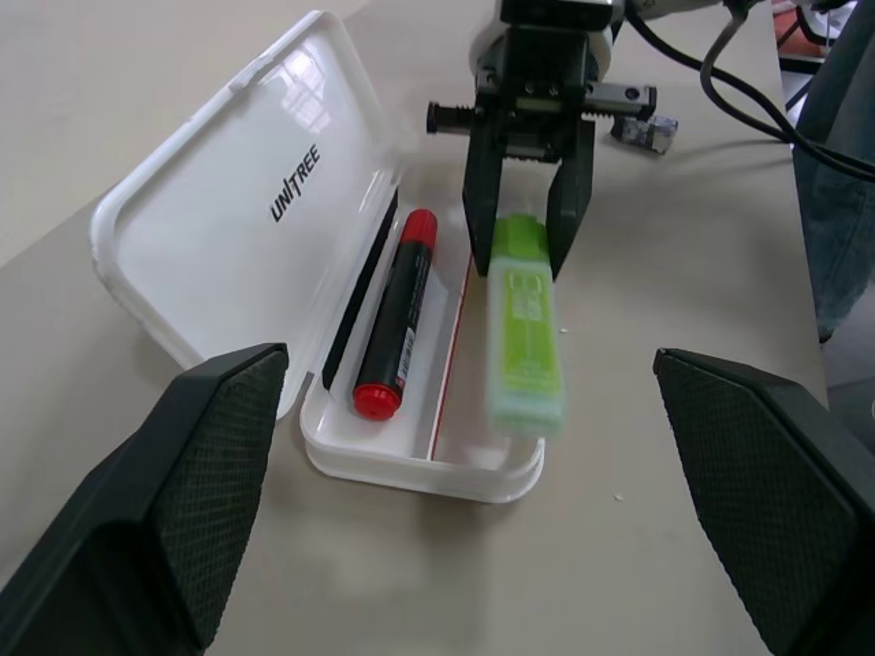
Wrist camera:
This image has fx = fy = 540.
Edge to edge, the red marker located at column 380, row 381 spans 17 mm.
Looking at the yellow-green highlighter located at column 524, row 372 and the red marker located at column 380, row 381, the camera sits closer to the yellow-green highlighter.
